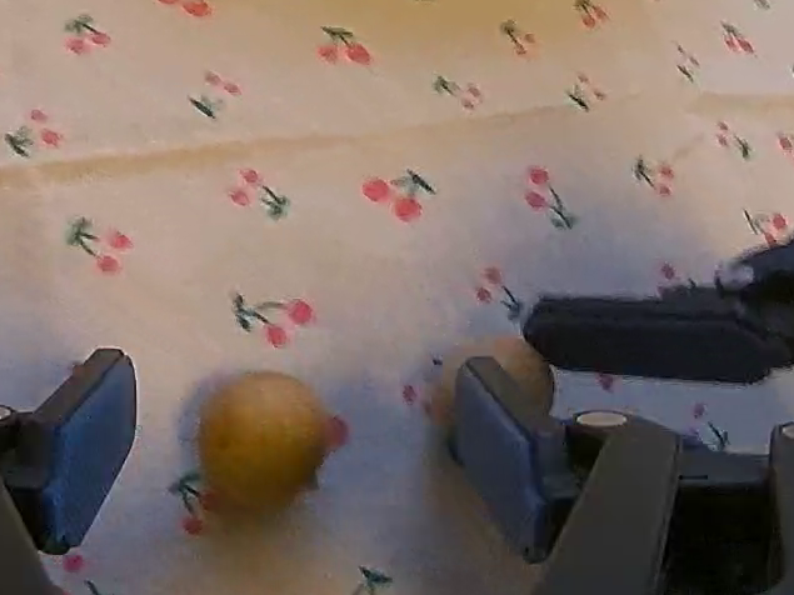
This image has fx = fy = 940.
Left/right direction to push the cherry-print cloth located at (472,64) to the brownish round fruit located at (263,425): left.
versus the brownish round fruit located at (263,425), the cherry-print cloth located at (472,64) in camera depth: farther
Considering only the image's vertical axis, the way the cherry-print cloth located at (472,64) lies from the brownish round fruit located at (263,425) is up.
